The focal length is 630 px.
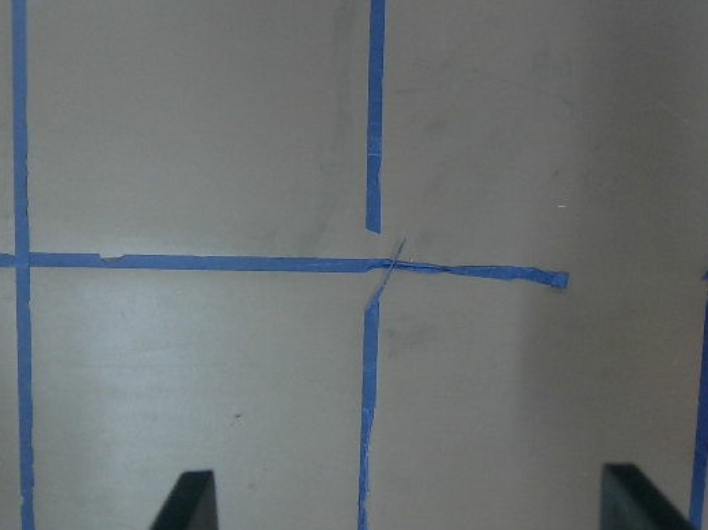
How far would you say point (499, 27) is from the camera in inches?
16.47

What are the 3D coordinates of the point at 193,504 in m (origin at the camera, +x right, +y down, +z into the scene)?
(-0.033, 0.049, 0.130)

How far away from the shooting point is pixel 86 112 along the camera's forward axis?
428mm

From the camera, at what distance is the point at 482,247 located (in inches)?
17.01

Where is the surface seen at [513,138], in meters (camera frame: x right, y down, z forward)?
(0.107, -0.086, 0.425)

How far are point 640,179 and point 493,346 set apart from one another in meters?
0.15

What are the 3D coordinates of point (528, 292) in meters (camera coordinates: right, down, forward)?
(0.120, 0.019, 0.434)

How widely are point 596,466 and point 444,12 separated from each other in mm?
329

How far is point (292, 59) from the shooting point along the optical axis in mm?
423

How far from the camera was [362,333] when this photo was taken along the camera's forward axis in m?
0.44

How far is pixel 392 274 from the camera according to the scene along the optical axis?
1.427ft

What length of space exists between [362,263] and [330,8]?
0.17 meters

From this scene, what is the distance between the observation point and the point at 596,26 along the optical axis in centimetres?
41.7

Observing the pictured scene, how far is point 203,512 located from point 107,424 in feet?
1.14

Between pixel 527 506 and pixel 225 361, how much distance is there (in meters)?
0.23

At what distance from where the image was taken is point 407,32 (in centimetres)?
42.0

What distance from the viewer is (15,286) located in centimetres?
43.9

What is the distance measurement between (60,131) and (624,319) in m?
0.41
